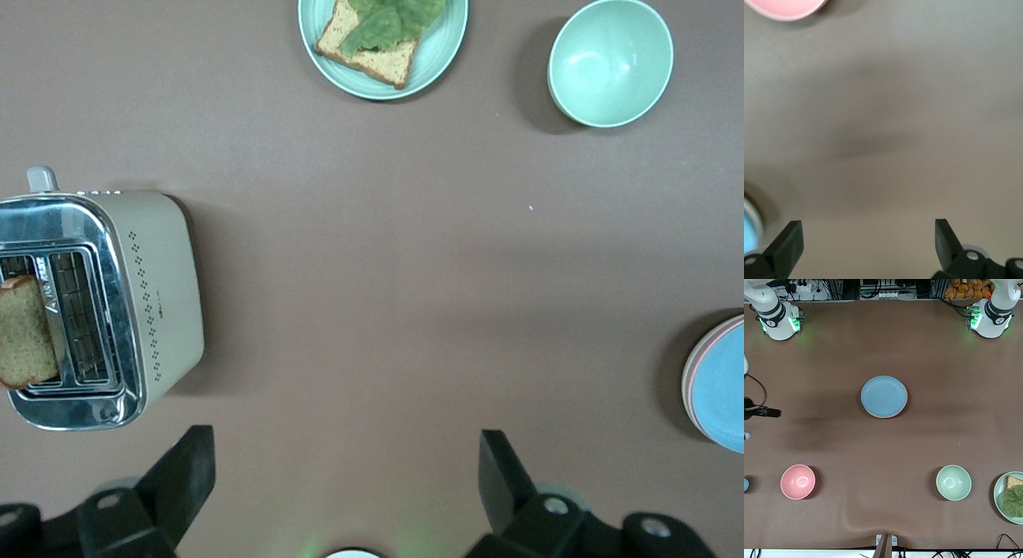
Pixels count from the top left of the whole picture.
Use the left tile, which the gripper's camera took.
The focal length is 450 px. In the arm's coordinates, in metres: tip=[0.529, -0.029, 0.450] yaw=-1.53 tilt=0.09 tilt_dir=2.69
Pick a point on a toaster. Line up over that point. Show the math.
Toaster: at (106, 309)
Where the gripper would land: (382, 273)
Gap right in the image ≈ -0.275 m
Gap up in the image ≈ -0.008 m
Image right, in the arm's axes = (cos(yaw), sin(yaw)) = (cos(-1.53), sin(-1.53)) = (0.041, -0.999)
Image up, in the arm's axes = (-sin(yaw), cos(yaw)) = (0.999, 0.041)
Move = gap right × image right + gap up × image up = -0.275 × (0.041, -0.999) + (-0.008) × (0.999, 0.041) = (-0.019, 0.274) m
New position = tip + move = (0.529, -0.029) + (-0.019, 0.274) = (0.510, 0.245) m
Distance to move = √((-0.019)² + 0.274²) = 0.275 m
Already lined up (within 0.02 m)? 0.275 ≥ 0.02, so no
